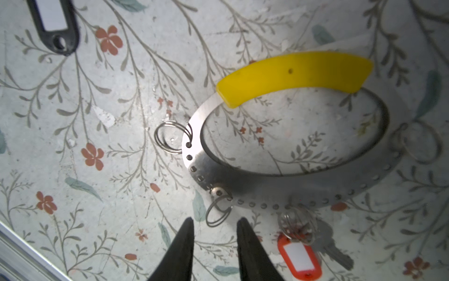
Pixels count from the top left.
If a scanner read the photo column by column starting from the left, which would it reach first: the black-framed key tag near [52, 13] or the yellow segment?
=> the black-framed key tag
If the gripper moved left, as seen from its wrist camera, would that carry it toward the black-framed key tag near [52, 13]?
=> yes
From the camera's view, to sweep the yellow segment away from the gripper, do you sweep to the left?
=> no
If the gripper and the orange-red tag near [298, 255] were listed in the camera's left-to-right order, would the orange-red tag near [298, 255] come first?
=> no
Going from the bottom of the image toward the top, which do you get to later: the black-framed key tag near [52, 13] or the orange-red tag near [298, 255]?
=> the black-framed key tag
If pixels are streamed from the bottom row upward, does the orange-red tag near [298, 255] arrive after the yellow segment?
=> no
